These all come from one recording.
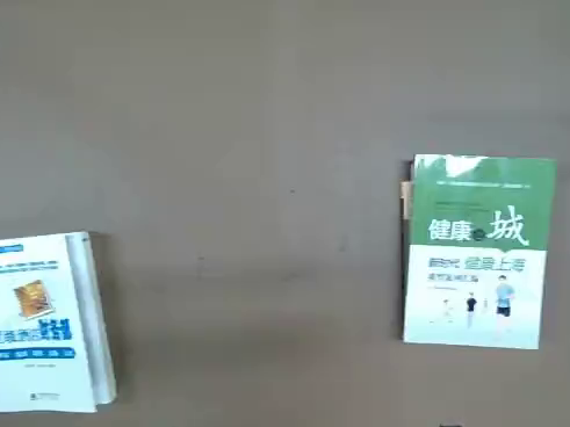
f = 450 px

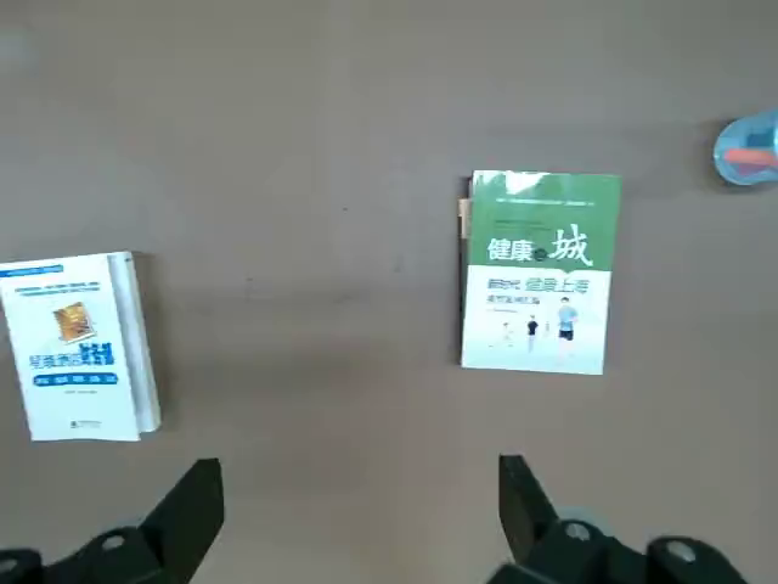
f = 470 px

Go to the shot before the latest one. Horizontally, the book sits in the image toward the right.
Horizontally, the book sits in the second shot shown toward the right.
